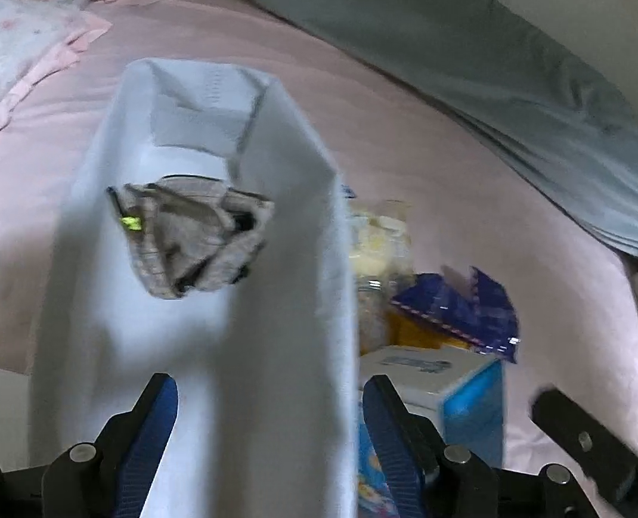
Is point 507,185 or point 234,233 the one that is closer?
point 234,233

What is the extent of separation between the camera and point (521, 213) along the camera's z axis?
471 mm

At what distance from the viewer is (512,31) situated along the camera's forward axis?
22.31 inches

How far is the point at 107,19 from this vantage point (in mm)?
393

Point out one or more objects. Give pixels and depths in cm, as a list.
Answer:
- white fabric bin (203, 447): 18.2 cm
- crumpled plaid cloth (197, 243): 17.6 cm
- long grey-green bolster (442, 46): 49.4 cm

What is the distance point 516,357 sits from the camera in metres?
0.320

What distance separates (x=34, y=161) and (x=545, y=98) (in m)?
0.698

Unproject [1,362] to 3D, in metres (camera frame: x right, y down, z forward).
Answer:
(-0.195, 0.061, 0.158)

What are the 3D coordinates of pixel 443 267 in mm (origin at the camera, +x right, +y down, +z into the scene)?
(120, 7, 340)

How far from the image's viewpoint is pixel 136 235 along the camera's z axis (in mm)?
210

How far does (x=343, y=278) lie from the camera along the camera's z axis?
16.7 centimetres

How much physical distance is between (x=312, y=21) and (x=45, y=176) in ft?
1.576

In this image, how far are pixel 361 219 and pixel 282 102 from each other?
0.336ft

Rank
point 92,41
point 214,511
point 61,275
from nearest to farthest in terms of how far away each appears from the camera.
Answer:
point 61,275 < point 214,511 < point 92,41

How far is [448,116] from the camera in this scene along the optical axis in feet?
1.775

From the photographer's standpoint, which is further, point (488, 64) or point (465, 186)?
point (488, 64)

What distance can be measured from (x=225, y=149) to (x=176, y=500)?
0.252 meters

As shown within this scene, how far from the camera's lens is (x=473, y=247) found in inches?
14.84
